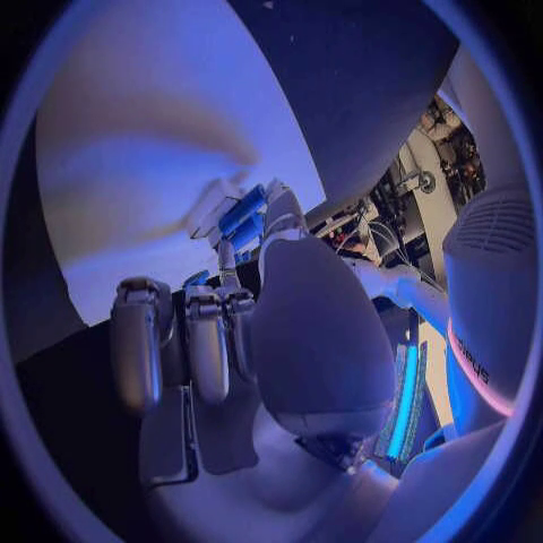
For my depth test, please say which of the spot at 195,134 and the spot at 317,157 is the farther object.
spot at 317,157
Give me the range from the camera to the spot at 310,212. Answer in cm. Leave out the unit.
35.4
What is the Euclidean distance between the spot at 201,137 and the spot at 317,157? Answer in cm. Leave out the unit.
12.4
